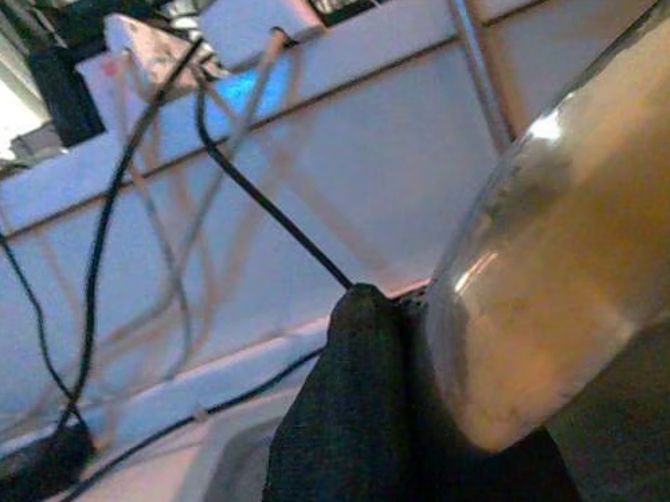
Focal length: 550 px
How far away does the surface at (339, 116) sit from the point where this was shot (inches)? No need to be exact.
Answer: 15 inches
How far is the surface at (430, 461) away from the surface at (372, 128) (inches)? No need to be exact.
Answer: 13 inches
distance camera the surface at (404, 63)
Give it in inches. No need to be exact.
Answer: 14 inches
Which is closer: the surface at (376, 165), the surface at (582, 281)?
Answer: the surface at (582, 281)
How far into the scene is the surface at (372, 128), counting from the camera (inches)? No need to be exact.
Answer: 15 inches
